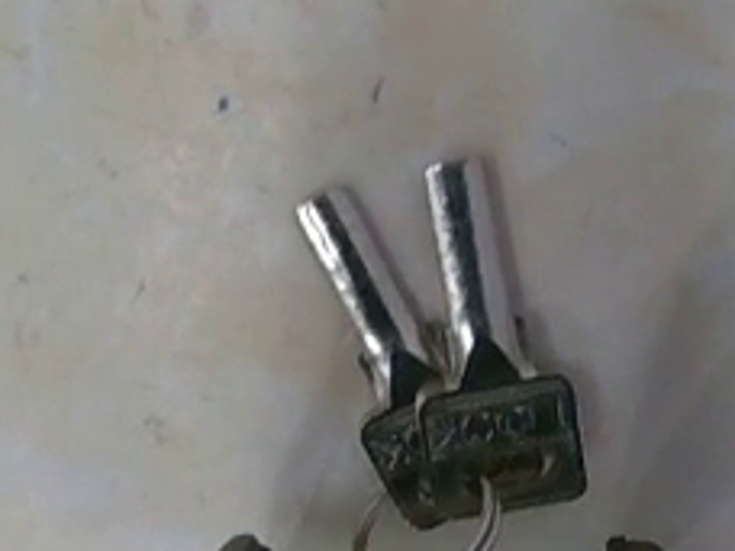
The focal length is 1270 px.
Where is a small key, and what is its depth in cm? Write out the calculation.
Position in the image: (504, 426)
Edge pixels: (488, 195), (506, 510)
Size in the image = sqrt((506 - 488)**2 + (510 - 195)**2) = 316 px
Real size ~ 3.6 cm
Distance from the camera = focal length * real size / size in the image = 1270 * 3.6 / 316 = 14.5 cm
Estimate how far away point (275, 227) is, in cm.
14.0
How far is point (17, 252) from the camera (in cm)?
14.3
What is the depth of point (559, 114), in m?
0.133
